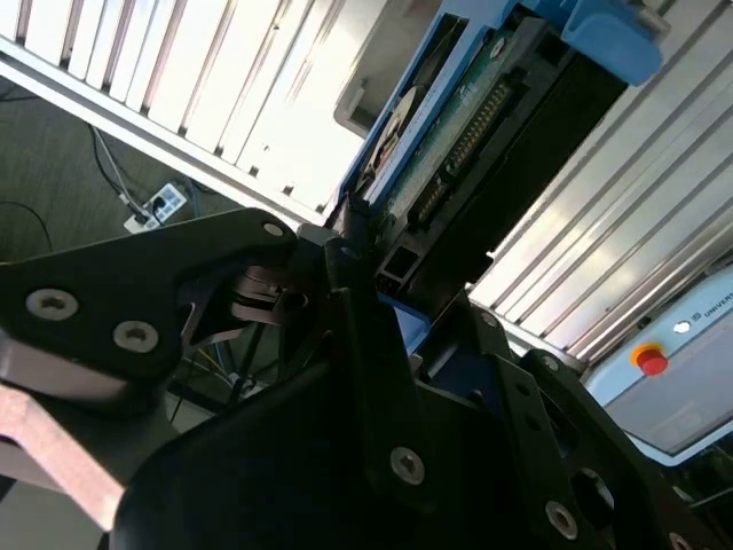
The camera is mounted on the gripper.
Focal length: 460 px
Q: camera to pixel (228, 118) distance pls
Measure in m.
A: 0.450
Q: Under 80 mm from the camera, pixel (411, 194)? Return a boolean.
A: False
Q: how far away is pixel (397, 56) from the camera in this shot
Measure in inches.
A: 16.0
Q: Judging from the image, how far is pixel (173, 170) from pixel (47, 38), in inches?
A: 38.9
